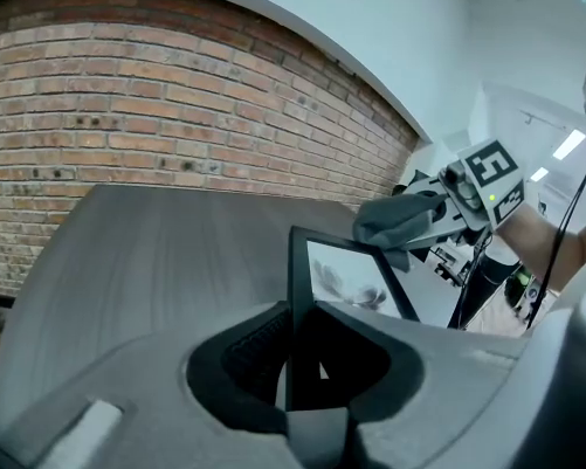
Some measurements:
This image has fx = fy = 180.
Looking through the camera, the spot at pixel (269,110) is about 61.3 centimeters away.
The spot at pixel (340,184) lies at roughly 103.7 centimeters from the camera.
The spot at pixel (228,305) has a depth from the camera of 30.7 centimeters.
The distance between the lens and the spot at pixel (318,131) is 76.8 centimeters.
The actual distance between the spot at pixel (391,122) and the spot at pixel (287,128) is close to 78.6 centimeters.
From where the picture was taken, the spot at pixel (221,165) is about 65.6 centimeters away.
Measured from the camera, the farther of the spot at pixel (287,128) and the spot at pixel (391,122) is the spot at pixel (391,122).
